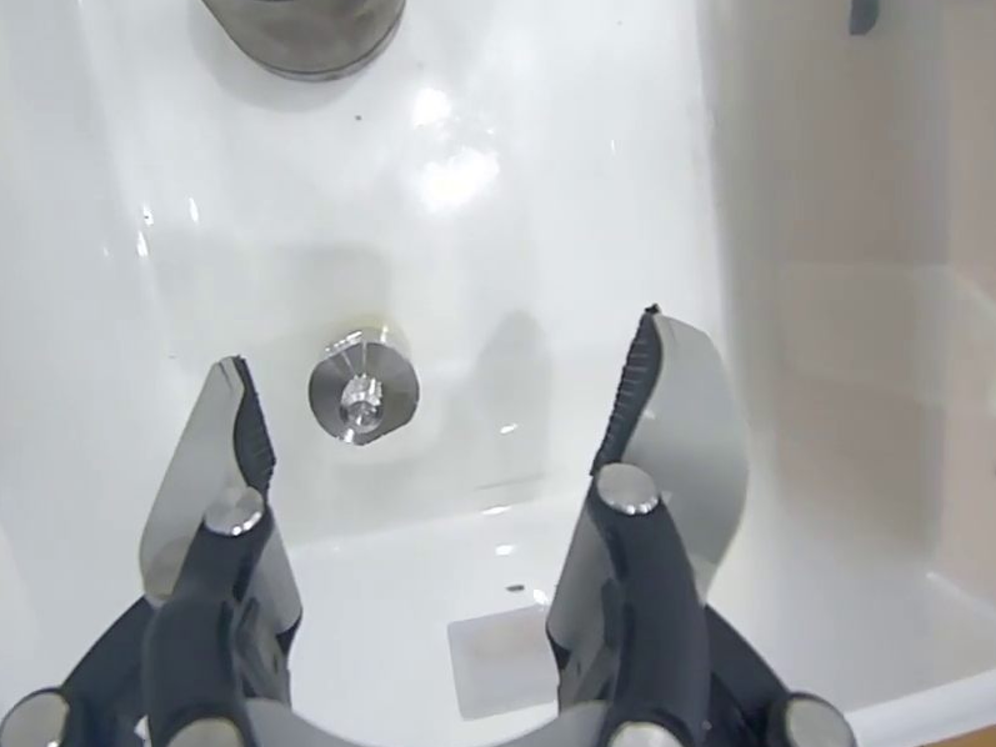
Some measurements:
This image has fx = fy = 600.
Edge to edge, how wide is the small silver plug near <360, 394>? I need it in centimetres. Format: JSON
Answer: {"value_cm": 2.5}
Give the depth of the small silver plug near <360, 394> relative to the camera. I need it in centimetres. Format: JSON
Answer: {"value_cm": 13.1}
